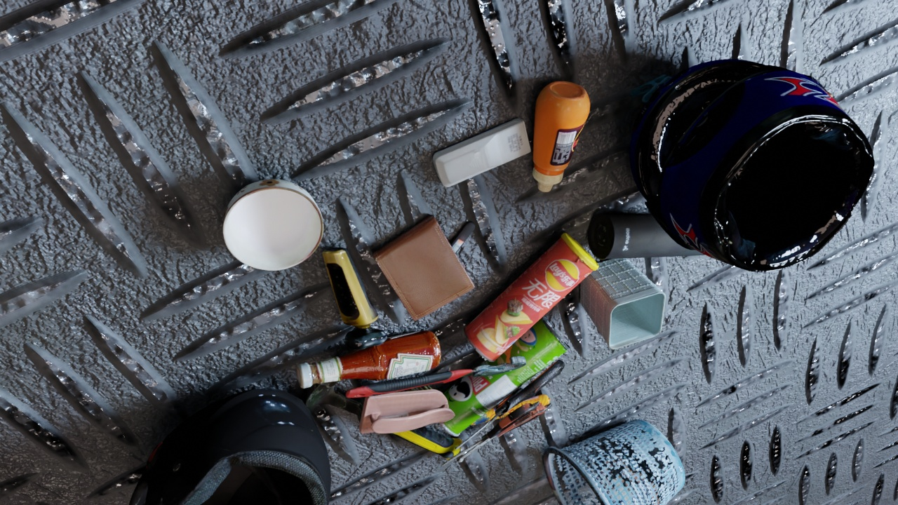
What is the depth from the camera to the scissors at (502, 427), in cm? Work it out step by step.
Edge pixels: (446, 458), (549, 397)
Physical span across the view ~ 20.4 cm
Span in the image = sqrt((549 - 446)**2 + (458 - 397)**2) = 120 px
Focal length ~ 640 px
Distance = focal length * physical span / span in the image = 640 * 20.4 / 120 = 108.8 cm
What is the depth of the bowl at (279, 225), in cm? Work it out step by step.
Edge pixels: (222, 225), (323, 225)
Physical span across the view ~ 12.0 cm
Span in the image = 323 - 222 = 101 px
Distance = focal length * physical span / span in the image = 640 * 12.0 / 101 = 76.0 cm
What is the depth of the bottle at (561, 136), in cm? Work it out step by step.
Edge pixels: (582, 86), (539, 190)
Physical span across the view ~ 14.5 cm
Span in the image = sqrt((582 - 539)**2 + (190 - 86)**2) = 113 px
Distance = focal length * physical span / span in the image = 640 * 14.5 / 113 = 82.1 cm
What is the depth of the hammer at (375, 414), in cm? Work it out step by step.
Edge pixels: (307, 400), (462, 442)
Physical span across the view ~ 26.2 cm
Span in the image = sqrt((462 - 307)**2 + (442 - 400)**2) = 161 px
Distance = focal length * physical span / span in the image = 640 * 26.2 / 161 = 104.1 cm
